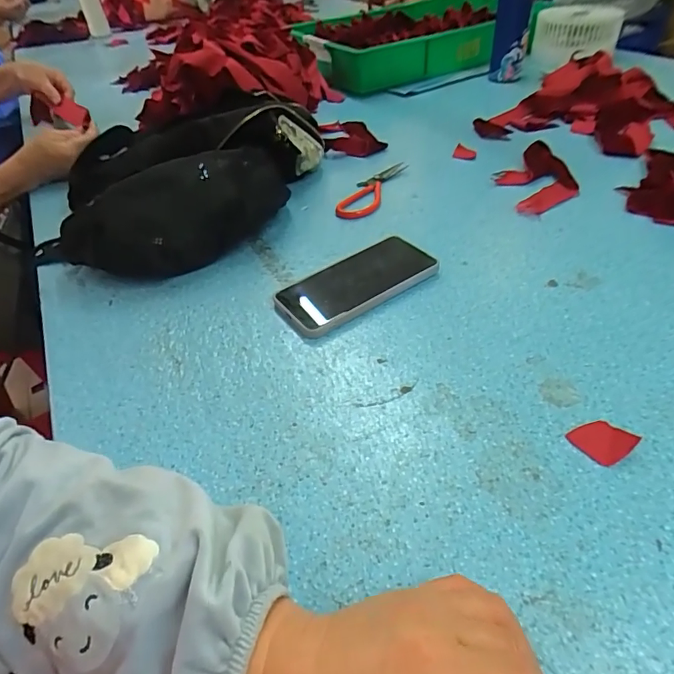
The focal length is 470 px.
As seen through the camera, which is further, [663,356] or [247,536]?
[663,356]

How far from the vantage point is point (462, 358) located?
1.324ft

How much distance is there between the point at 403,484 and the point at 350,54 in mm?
826

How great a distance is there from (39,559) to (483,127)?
0.772m

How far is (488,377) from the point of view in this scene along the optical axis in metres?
0.387

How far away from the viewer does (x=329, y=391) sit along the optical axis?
1.279 feet

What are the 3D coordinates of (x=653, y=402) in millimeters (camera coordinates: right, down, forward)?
(238, 50, 355)

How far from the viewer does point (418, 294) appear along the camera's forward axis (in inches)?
18.60

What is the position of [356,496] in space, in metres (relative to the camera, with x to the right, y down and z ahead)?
(0.013, 0.109, 0.320)

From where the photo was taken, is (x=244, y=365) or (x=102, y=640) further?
(x=244, y=365)

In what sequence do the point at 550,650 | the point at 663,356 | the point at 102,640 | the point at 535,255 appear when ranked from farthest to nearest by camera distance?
the point at 535,255 → the point at 663,356 → the point at 550,650 → the point at 102,640

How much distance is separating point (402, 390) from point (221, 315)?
201 millimetres

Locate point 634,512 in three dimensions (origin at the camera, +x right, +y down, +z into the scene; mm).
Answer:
(188, 111, 297)

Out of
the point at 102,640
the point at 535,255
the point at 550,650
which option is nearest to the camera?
the point at 102,640

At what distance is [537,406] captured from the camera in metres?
0.362

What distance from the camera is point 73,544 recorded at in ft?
0.779

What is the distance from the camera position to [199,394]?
1.313 ft

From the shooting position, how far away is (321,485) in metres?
0.328

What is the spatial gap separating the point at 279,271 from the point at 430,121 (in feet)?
1.506

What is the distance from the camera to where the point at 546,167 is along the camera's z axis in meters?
0.621

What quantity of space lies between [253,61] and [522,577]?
826 mm

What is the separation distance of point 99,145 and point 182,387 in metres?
0.400

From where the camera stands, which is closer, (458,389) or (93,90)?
(458,389)
